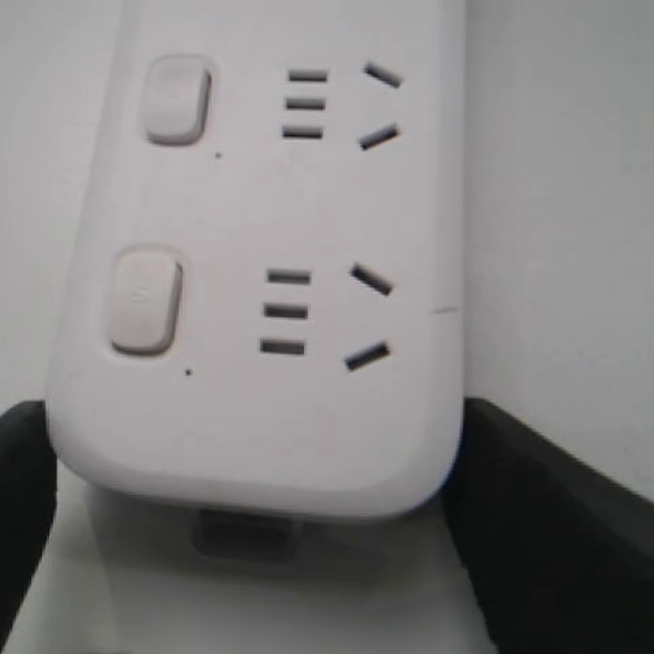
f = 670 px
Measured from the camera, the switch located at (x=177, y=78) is 13cm away.
